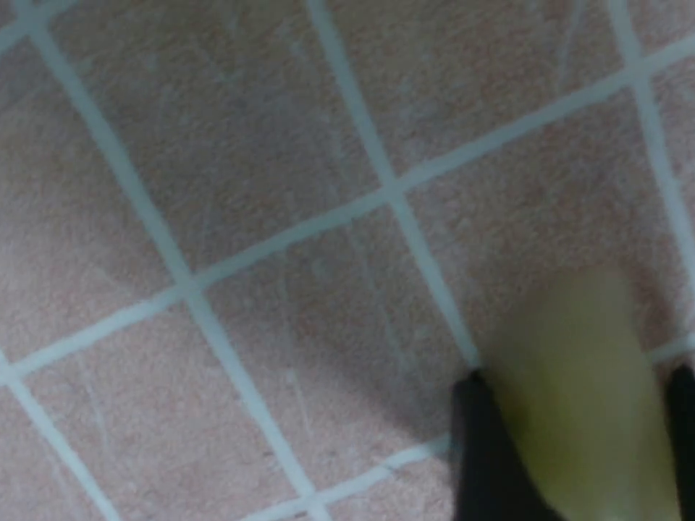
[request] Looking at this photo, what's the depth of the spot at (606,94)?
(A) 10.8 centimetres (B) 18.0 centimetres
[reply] (A)
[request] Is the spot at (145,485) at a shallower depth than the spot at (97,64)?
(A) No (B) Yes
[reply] (A)
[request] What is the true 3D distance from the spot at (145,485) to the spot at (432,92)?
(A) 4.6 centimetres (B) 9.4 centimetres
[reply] (B)
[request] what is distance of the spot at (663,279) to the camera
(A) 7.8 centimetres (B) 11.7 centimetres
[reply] (B)
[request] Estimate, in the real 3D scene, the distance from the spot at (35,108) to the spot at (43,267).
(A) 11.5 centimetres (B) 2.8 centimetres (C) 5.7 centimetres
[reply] (B)
